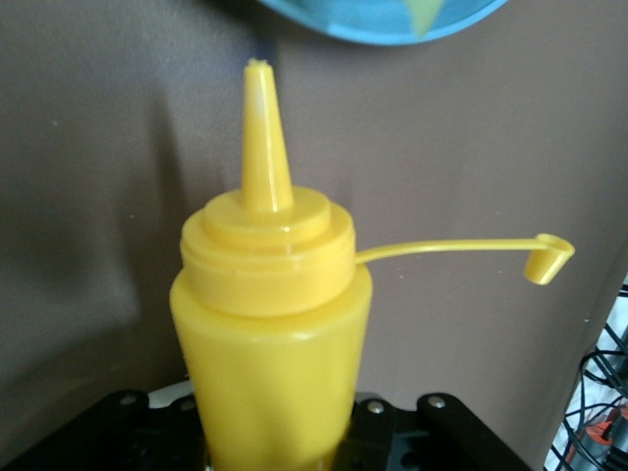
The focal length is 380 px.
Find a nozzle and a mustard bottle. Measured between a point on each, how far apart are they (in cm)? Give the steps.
Nozzle: pixel (267, 185), depth ≈ 7.6 cm
Mustard bottle: pixel (271, 291), depth ≈ 6.8 cm
Difference in the image plane ≈ 2.0 cm
Depth difference = 7.6 - 6.8 = 0.8 cm
Distance = sqrt(difference in the image plane^2 + depth difference^2) = sqrt(2.0^2 + 0.8^2) = 2.2 cm
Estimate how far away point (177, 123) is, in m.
0.142
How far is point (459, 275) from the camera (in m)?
0.253
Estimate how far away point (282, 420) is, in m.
0.077
